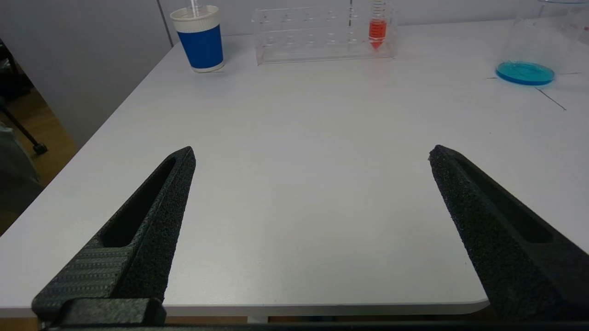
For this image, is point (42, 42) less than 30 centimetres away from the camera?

No

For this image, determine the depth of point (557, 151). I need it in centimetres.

29.8 centimetres

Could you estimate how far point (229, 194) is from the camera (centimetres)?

29.1 centimetres

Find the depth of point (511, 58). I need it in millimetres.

417 millimetres

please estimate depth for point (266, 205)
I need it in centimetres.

27.6 centimetres

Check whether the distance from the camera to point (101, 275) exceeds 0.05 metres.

Yes

